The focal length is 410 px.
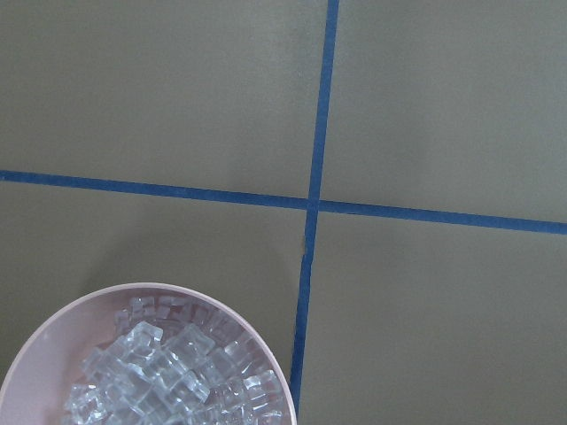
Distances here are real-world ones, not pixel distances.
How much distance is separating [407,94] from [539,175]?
13.7 cm

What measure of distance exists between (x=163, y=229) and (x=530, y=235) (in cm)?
32.5

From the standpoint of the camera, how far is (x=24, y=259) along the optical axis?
1.231 ft

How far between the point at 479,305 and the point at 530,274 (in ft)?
0.170

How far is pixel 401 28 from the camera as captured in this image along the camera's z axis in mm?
377

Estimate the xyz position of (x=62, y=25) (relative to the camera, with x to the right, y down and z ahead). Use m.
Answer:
(-0.213, -0.178, 0.391)

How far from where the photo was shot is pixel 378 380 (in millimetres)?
354

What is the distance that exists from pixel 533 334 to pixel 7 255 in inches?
18.71

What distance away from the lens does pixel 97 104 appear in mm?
384

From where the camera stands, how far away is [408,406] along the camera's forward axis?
0.352 meters

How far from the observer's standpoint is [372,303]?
359 mm

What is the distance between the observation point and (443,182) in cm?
36.4

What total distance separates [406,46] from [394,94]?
0.152 ft

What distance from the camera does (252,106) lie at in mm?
377

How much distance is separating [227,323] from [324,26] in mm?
278

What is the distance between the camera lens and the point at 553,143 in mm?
363

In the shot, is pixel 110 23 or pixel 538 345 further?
pixel 110 23

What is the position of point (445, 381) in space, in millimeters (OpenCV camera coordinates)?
(138, 147, 352)

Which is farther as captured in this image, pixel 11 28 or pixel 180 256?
pixel 11 28

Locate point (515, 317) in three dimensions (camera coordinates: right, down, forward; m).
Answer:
(0.199, 0.092, 0.354)
